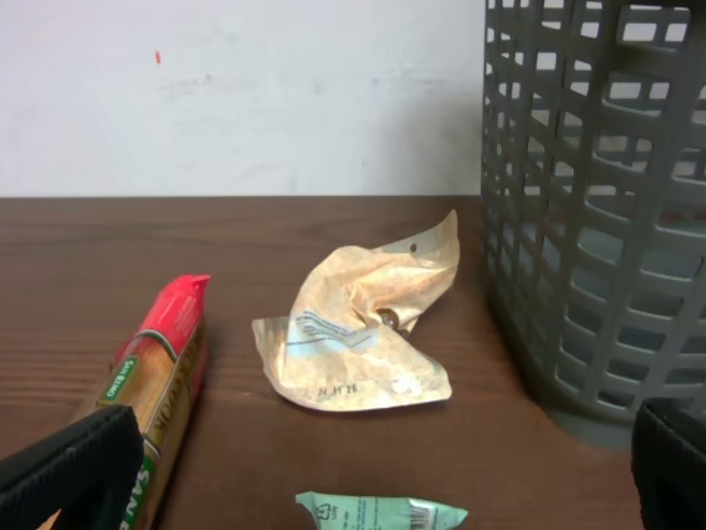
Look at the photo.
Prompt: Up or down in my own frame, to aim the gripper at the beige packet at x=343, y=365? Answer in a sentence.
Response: To aim directly at the beige packet at x=343, y=365, the end effector must shift, in its own frame, down.

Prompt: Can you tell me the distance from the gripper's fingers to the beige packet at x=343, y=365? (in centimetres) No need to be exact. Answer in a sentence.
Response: The Euclidean distance from the gripper fingertips to the beige packet is 21cm.

